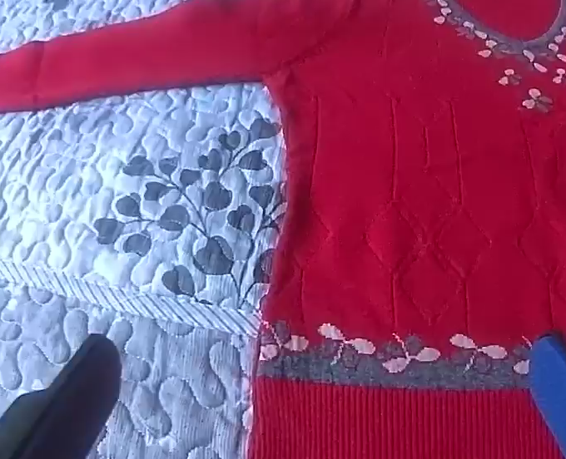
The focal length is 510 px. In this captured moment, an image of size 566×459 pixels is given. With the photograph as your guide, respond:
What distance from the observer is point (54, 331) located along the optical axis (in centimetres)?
29.9

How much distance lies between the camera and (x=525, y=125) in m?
0.36

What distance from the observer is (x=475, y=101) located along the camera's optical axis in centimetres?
37.7

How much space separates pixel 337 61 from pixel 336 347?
25.5 centimetres

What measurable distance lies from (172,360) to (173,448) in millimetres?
52

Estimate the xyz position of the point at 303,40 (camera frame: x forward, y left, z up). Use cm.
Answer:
(44.0, -1.7, 17.0)

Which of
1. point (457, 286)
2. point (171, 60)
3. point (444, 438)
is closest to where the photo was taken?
point (444, 438)

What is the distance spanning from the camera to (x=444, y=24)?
0.45 m

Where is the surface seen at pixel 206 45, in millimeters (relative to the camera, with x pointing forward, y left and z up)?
(446, 72, 168)

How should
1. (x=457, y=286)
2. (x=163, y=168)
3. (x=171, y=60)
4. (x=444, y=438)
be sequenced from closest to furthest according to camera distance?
1. (x=444, y=438)
2. (x=457, y=286)
3. (x=163, y=168)
4. (x=171, y=60)

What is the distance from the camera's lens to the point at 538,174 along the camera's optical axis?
32.8 cm

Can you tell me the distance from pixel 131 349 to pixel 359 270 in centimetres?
14.5

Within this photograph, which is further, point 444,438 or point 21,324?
point 21,324

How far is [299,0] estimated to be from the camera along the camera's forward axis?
479mm

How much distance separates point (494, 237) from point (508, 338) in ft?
0.23

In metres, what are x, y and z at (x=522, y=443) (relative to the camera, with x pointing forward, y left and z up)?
(0.232, -0.123, -0.116)

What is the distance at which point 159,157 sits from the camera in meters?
0.38

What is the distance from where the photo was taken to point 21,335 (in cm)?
30.0

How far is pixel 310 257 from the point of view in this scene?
315 mm

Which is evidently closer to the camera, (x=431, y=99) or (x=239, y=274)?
(x=239, y=274)

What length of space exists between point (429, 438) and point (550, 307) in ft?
0.35

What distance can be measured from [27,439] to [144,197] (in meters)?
0.29
